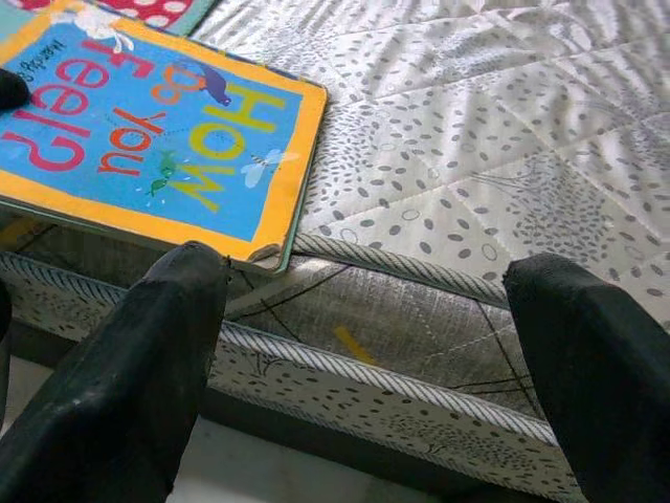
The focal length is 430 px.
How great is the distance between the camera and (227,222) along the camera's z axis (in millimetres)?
223

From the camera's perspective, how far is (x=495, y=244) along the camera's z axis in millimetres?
244

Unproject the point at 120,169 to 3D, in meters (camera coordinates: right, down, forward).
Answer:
(-0.114, -0.042, 0.225)

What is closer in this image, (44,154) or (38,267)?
(44,154)

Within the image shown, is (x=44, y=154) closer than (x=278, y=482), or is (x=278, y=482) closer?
(x=44, y=154)

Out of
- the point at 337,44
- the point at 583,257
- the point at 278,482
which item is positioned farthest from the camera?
the point at 278,482

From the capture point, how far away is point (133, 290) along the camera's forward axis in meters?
0.071

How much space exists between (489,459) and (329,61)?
32.4cm

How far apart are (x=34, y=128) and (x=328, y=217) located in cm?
16.3

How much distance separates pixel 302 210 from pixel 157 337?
0.619 feet

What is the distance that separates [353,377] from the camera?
251 millimetres

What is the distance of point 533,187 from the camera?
27.6 centimetres

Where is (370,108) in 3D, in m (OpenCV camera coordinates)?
(0.025, -0.102, 0.311)

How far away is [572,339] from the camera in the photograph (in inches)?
2.85

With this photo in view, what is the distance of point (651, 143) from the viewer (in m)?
0.323

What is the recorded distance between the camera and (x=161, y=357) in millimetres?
63

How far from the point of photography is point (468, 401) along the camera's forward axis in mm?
245

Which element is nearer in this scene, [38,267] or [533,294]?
[533,294]

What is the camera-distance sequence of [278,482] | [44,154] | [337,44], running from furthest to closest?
[278,482] > [337,44] > [44,154]

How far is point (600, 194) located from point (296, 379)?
23.7 centimetres

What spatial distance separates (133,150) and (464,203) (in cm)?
19.4

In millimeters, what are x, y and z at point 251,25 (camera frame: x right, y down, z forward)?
(-73, -192, 367)

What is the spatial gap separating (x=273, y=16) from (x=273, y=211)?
241 millimetres
